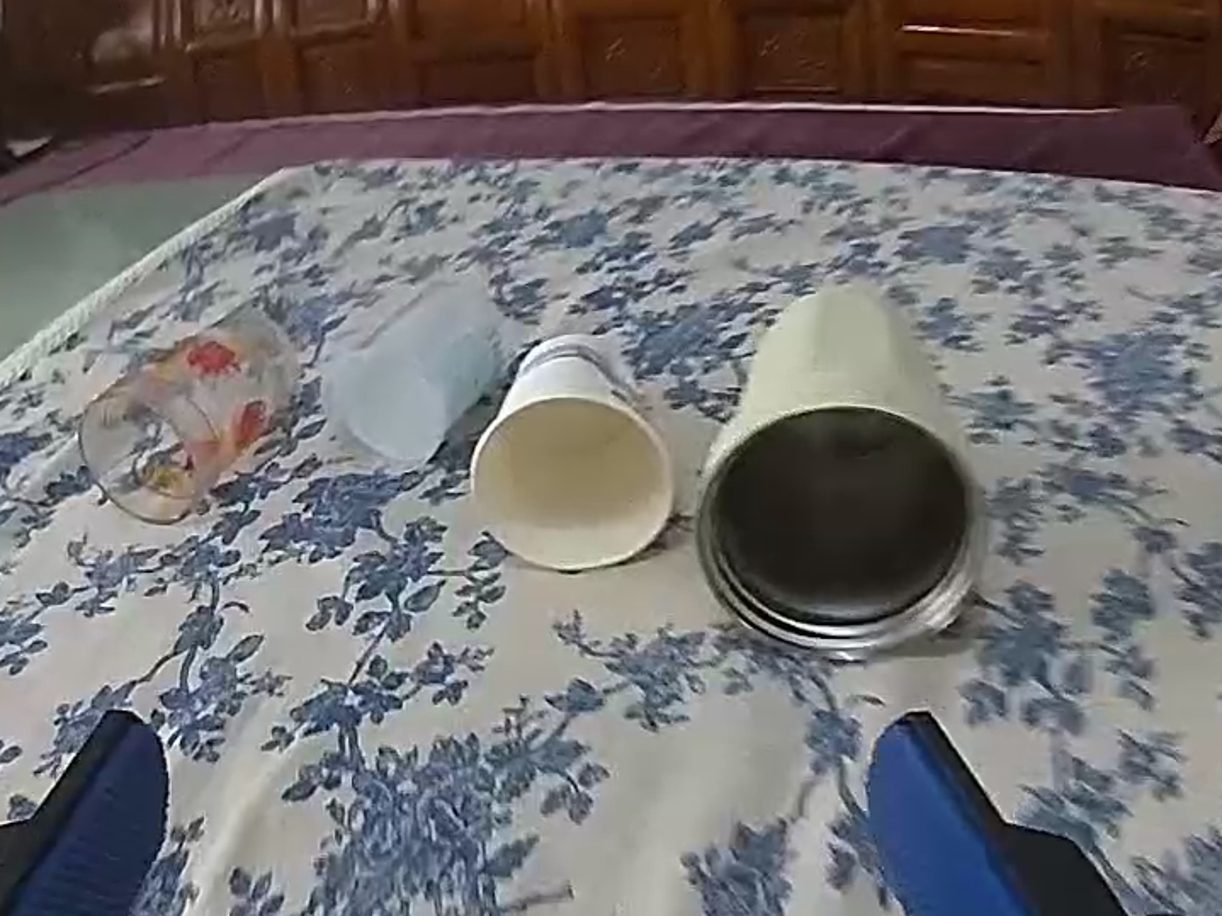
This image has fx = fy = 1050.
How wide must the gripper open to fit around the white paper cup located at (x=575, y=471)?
roughly 69 millimeters

